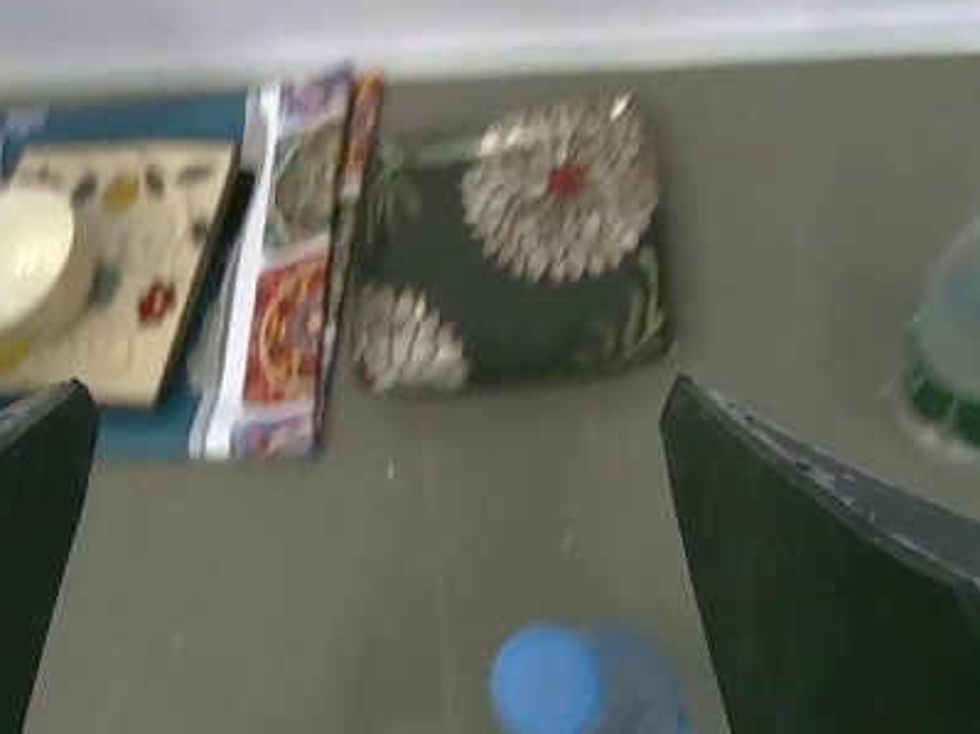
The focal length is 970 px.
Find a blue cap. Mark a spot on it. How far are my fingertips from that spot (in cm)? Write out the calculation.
Where the fingertips would meet: pixel (378, 401), depth ≈ 14.9 cm
Blue cap: pixel (546, 686), depth ≈ 28.5 cm
Forward = object depth - fingertip depth = 28.5 - 14.9 = 13.6 cm
Right of the fingertips ≈ 4.7 cm
Down from the fingertips ≈ 10.3 cm
Distance = sqrt(forward^2 + right^2 + down^2) = sqrt(13.6^2 + 4.7^2 + 10.3^2) = 17.7 cm
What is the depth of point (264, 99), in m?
0.750
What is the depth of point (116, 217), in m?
0.729
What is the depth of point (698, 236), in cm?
58.2
